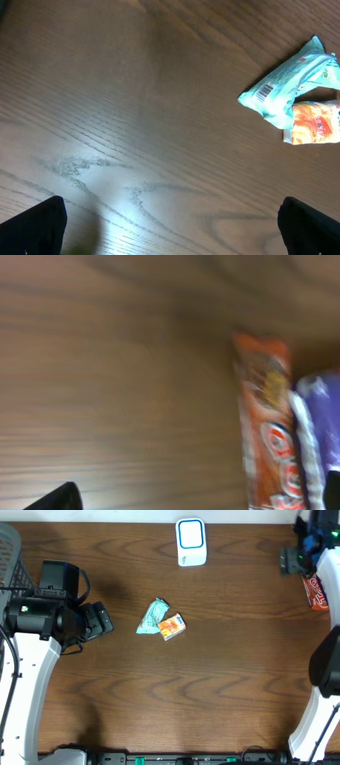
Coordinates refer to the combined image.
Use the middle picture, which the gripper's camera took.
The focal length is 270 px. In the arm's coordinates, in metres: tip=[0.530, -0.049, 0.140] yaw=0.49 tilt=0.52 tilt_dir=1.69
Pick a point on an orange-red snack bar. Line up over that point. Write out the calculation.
Orange-red snack bar: pixel (270, 433)
Spot straight below the gripper: (162, 450)
Offset right in the picture ≈ 0.088 m
Offset up in the picture ≈ 0.016 m
Picture right, in the arm's axes = (cos(yaw), sin(yaw)) = (cos(0.49), sin(0.49)) = (0.882, 0.471)
Picture up, in the arm's axes = (-sin(yaw), cos(yaw)) = (-0.471, 0.882)
Move = offset right × picture right + offset up × picture up = 0.088 × (0.882, 0.471) + 0.016 × (-0.471, 0.882) = (0.070, 0.056) m
Goal = tip + move = (0.530, -0.049) + (0.070, 0.056) = (0.600, 0.007) m
Length of the move = √(0.070² + 0.056²) = 0.090 m
Lined up before moving (within 0.02 m)? 0.090 ≥ 0.02, so no
